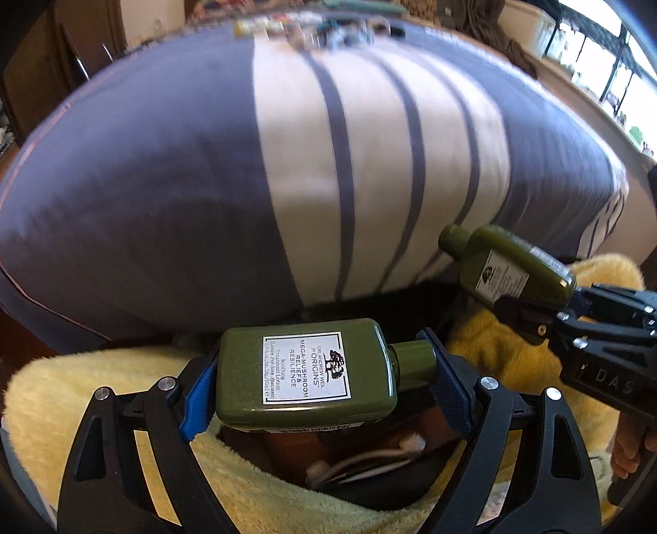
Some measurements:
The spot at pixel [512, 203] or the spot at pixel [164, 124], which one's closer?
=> the spot at pixel [164, 124]
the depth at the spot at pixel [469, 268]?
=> 146 mm
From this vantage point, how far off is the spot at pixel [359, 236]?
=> 190 mm
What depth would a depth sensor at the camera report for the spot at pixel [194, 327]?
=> 294 mm
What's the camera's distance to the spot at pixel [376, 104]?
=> 138 mm
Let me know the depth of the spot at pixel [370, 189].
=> 159 mm
